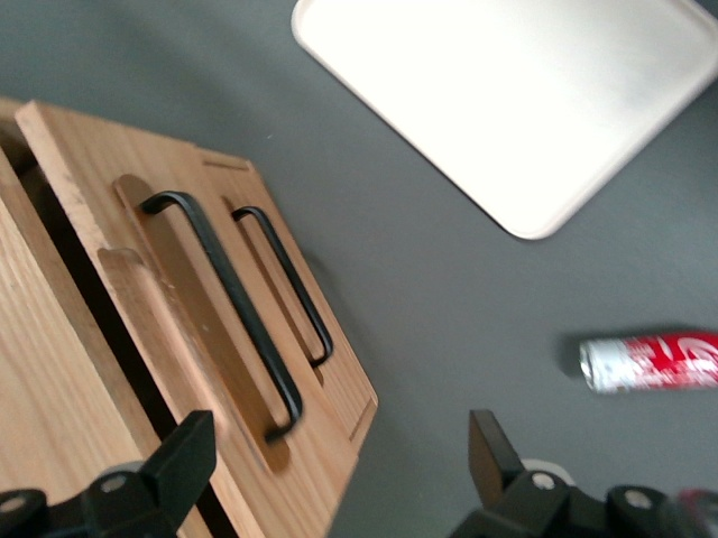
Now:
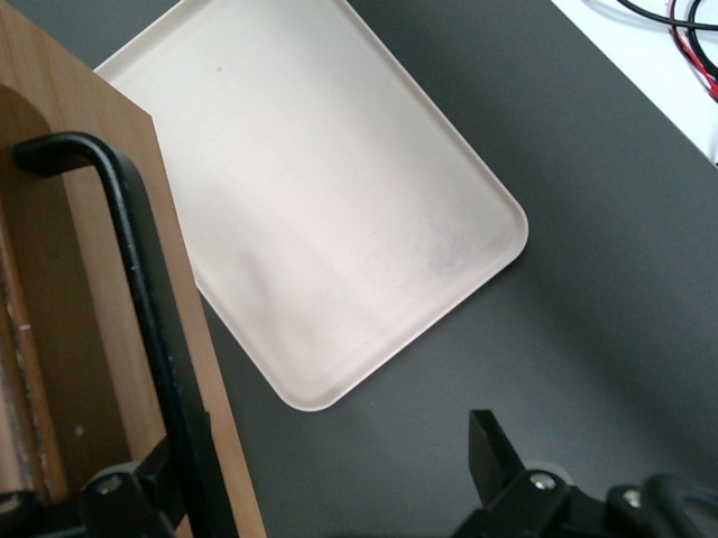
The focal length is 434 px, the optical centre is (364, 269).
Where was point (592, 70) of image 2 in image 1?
out of view
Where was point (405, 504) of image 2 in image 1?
[622, 302]
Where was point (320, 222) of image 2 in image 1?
[519, 82]
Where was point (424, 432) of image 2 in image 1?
[633, 242]
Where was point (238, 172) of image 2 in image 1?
[440, 54]
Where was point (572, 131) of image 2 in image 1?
out of view
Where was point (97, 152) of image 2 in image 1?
moved
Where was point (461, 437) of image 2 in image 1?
[667, 241]
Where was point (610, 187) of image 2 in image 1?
out of view
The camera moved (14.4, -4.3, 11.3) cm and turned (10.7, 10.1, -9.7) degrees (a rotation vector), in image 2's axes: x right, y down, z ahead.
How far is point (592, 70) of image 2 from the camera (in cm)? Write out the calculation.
Match in image 1: out of view, so can't triangulate
Depth ≈ 39.2 cm
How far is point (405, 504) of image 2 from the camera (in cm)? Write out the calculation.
Match in image 1: (622, 302)
Lens distortion: small
Corrected for the turn = (622, 302) rotated by (-10.7, -10.1, 9.7) degrees = (520, 415)
Disparity in x = 520 - 405 = 115 px
Pixels from centre = 520 - 364 = 156 px
Depth = (focal length · move right - pixels from centre · move ahead) / disparity = (434 · 14.4 - 156 · 11.3) / 115 = (6249.6 - 1762.8) / 115 = 4486.8 / 115 = 39.0 cm
